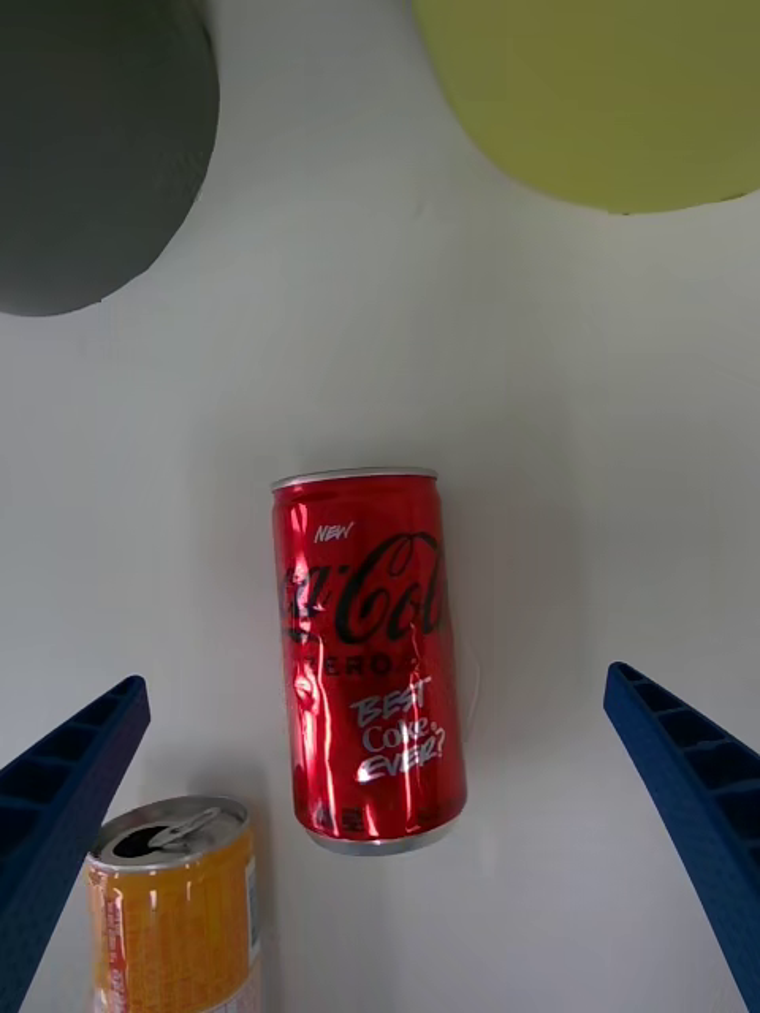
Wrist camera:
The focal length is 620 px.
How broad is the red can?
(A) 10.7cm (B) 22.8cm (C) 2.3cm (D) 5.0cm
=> D
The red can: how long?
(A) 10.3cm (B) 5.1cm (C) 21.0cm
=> A
